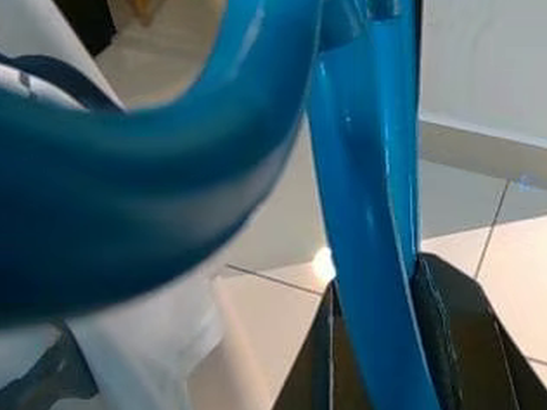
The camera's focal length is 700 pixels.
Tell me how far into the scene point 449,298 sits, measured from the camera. Looks like 8.5 centimeters.
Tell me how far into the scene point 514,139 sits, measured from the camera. Looks like 108.1 centimeters.
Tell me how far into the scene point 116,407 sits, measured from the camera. Looks like 31.9 centimeters.
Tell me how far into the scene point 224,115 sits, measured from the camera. Looks like 5.5 centimeters.
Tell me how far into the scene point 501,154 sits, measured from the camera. Looks like 111.1 centimeters.
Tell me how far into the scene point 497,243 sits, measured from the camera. Looks like 105.7 centimeters.
